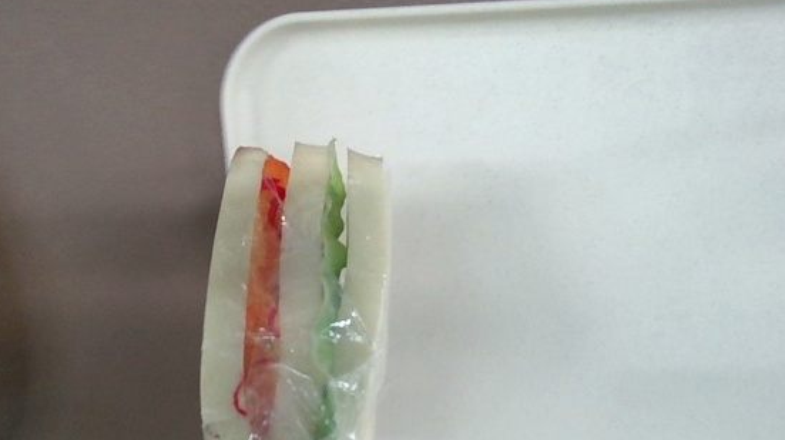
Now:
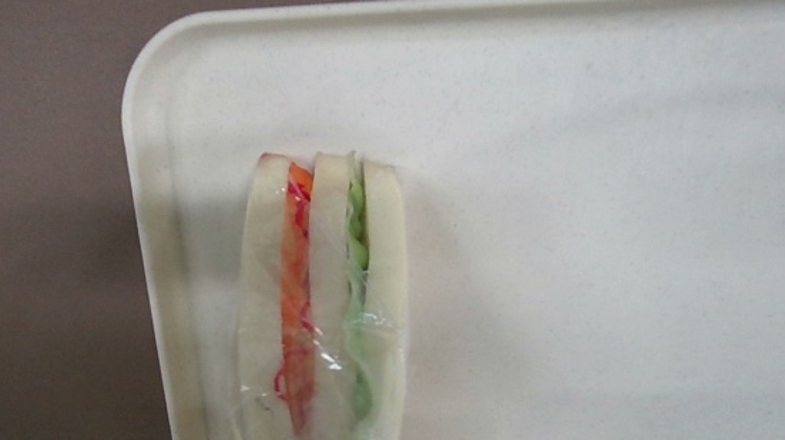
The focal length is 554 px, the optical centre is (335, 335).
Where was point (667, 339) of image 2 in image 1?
[665, 285]
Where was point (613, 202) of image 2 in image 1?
[620, 169]
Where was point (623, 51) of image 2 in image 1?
[630, 45]
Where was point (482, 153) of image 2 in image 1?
[513, 128]
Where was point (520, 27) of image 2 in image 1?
[547, 26]
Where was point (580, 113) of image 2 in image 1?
[595, 95]
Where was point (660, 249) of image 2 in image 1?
[659, 208]
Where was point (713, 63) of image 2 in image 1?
[703, 54]
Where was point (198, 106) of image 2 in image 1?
[282, 89]
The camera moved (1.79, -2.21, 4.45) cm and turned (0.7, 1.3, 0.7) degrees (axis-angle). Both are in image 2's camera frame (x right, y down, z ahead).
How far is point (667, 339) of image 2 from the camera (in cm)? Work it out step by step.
In image 1: (665, 285)
Lens distortion: small
Without the rotation = (665, 285) rotated by (-0.7, -1.3, -0.7) degrees = (647, 289)
Parallax in y = 289 − 339 = -50 px
Pixels from centre = 289 − 335 = -46 px
Depth = (focal length × move down − pixels from centre × move ahead) / parallax = (554 × (-2.21) − (-46) × 4.45) / (-50) = (-1224.34 − (-204.7)) / (-50) = -1019.64 / (-50) = 20.4 cm
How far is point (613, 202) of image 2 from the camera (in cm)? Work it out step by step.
In image 1: (620, 169)
Lens distortion: small
Without the rotation = (620, 169) rotated by (-0.7, -1.3, -0.7) degrees = (601, 175)
Parallax in y = 175 − 202 = -27 px
Pixels from centre = 175 − 335 = -160 px
Depth = (focal length × move down − pixels from centre × move ahead) / parallax = (554 × (-2.21) − (-160) × 4.45) / (-27) = (-1224.34 − (-712)) / (-27) = -512.34 / (-27) = 19.0 cm
